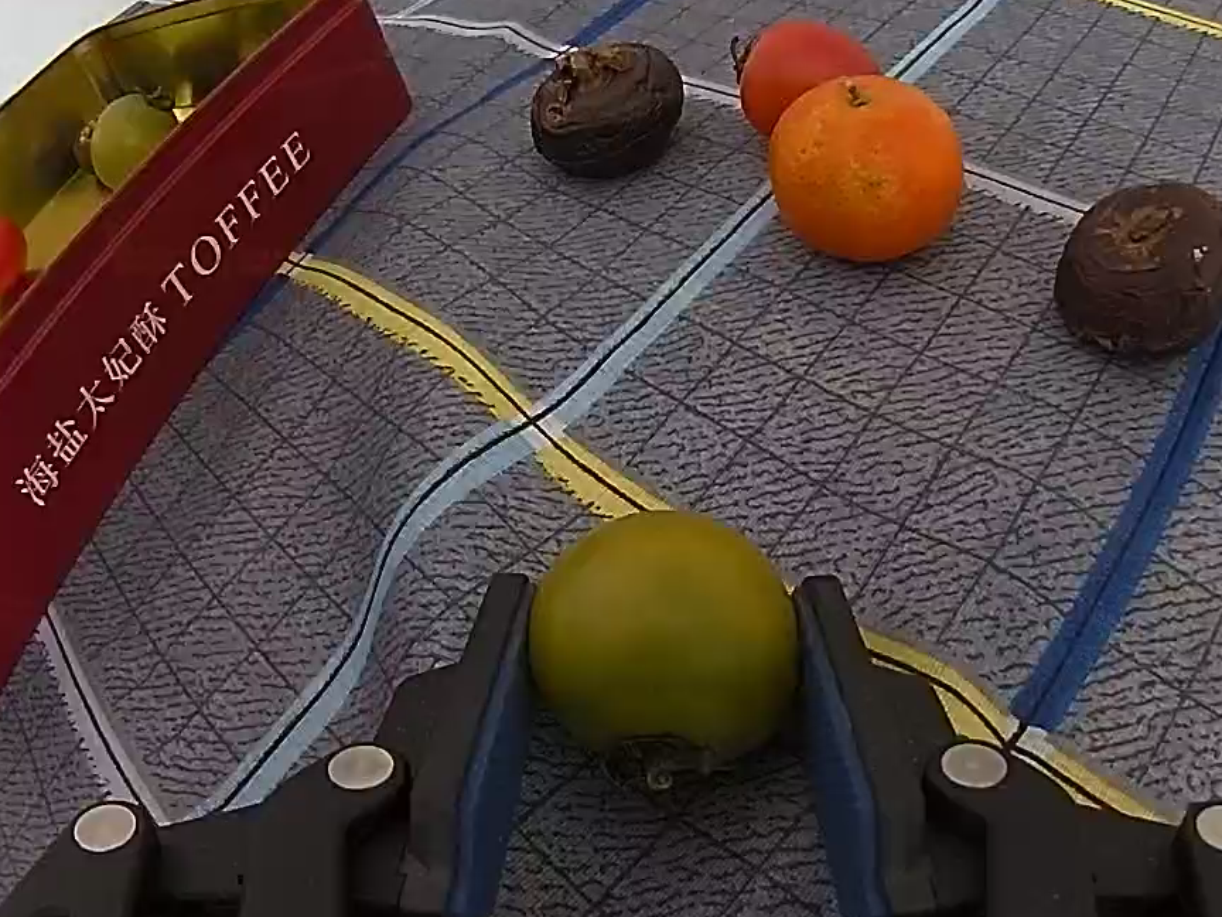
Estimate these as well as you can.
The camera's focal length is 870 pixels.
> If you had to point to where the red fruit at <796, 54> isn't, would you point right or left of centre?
Left.
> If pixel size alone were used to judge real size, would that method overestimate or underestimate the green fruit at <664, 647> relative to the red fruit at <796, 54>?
Overestimate.
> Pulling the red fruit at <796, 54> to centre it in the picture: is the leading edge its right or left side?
Left.
